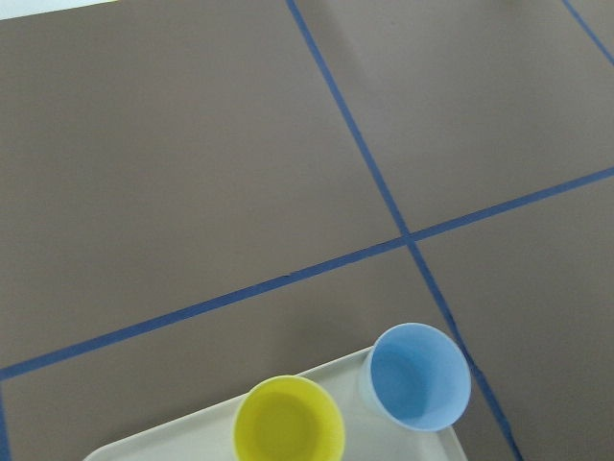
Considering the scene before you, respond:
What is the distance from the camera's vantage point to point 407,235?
0.464 m

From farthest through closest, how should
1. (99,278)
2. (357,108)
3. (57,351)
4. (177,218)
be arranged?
(357,108) → (177,218) → (99,278) → (57,351)

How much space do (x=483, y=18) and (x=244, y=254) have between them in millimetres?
465

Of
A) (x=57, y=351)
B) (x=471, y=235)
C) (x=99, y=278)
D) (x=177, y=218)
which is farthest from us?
(x=471, y=235)

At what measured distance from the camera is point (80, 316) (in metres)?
0.396

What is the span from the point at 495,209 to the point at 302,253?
0.722ft

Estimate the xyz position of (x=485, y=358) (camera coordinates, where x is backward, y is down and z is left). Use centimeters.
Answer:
(-42.3, 11.9, -16.9)

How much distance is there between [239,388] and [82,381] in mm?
131

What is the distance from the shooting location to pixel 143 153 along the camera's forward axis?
467 mm

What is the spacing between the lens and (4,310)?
15.39 inches

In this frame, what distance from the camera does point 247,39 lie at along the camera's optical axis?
0.543 metres

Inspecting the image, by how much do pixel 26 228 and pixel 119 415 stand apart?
0.198 meters

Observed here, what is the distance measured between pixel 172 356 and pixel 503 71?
0.517m

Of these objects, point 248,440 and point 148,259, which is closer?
point 248,440

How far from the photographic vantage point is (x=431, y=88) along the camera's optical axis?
21.49 inches

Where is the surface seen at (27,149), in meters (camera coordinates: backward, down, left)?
(-0.453, -0.085, 0.286)

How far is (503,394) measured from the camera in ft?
1.350

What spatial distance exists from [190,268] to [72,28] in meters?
0.331

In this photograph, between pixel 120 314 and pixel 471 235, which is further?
pixel 471 235

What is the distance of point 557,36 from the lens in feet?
1.999

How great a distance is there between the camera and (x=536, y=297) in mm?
453

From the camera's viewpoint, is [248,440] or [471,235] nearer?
[248,440]

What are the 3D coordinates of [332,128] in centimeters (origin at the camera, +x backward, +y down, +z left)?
(-50.6, -11.9, -2.8)
